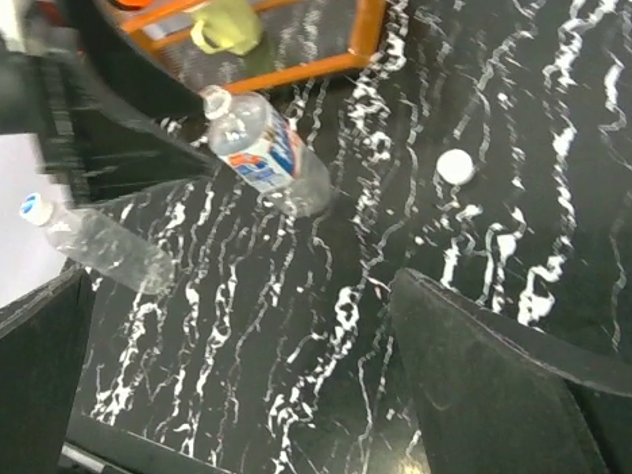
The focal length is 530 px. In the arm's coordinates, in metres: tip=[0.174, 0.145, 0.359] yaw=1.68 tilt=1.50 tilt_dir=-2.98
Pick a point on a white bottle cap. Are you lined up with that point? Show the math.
White bottle cap: pixel (218, 99)
Where the gripper would land, going straight down: (533, 462)
Error right in the picture ≈ -0.146 m
Error up in the picture ≈ 0.311 m
Picture right, in the arm's axes = (cos(yaw), sin(yaw)) = (cos(1.68), sin(1.68)) = (-0.109, 0.994)
Picture up, in the arm's axes = (-sin(yaw), cos(yaw)) = (-0.994, -0.109)
Move = error right * picture right + error up * picture up = -0.146 * (-0.109, 0.994) + 0.311 * (-0.994, -0.109) = (-0.293, -0.179) m
New position = tip + move = (0.174, 0.145) + (-0.293, -0.179) = (-0.119, -0.034) m
Distance to move = sqrt((-0.293)^2 + (-0.179)^2) = 0.343 m
Lined up (within 0.02 m)? 0.343 >= 0.02, so no
